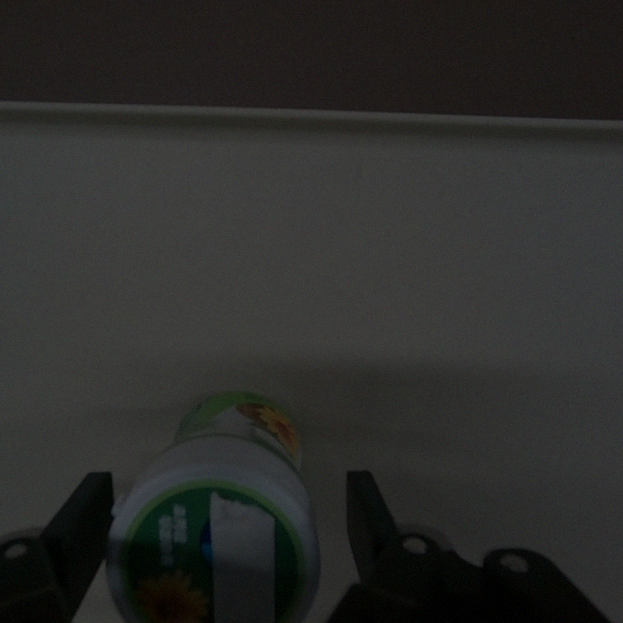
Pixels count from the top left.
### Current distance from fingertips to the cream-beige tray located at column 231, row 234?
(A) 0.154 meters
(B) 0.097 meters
(B) 0.097 meters

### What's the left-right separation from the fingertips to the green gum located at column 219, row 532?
0.001 meters left

